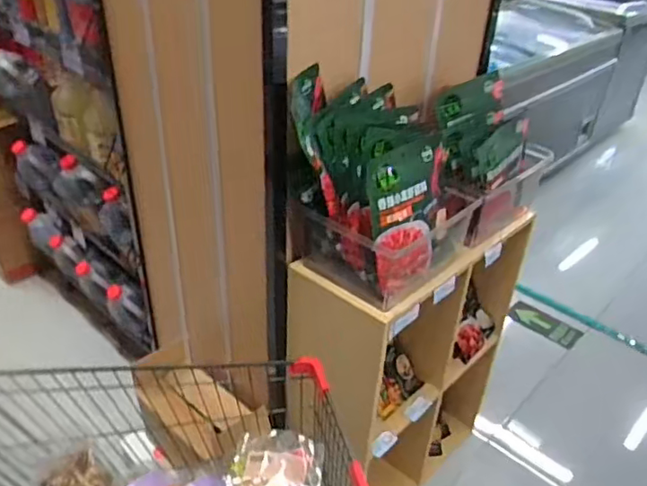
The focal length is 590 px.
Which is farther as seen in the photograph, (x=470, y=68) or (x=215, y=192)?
(x=470, y=68)

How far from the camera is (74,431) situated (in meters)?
1.035

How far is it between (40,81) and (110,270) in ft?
2.176

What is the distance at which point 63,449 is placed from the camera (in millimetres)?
1063

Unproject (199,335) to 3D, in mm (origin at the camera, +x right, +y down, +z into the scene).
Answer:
(-339, 255, 1611)

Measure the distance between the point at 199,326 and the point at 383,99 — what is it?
811 mm

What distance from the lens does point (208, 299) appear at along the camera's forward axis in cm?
148.3

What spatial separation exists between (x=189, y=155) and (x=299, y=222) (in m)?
0.306

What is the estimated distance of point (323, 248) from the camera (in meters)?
1.166

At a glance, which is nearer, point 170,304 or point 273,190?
point 273,190

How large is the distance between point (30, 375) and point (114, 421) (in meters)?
0.166

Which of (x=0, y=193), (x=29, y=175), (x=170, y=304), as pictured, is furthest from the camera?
(x=0, y=193)

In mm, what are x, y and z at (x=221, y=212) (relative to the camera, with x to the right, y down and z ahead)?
(-223, -65, 1295)

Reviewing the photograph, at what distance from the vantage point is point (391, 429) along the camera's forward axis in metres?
1.382

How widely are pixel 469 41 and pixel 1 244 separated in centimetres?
205.1

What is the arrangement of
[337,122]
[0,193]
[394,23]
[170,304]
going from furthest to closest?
[0,193] > [170,304] > [394,23] > [337,122]

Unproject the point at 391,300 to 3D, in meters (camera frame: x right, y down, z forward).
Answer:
(0.129, 0.109, 1.100)

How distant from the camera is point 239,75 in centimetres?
107.4

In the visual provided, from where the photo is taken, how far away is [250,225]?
1.233 m

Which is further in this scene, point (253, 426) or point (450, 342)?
point (450, 342)

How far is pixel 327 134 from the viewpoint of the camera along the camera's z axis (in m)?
1.072

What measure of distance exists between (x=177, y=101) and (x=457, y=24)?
0.678 m

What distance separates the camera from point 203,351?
1.637m
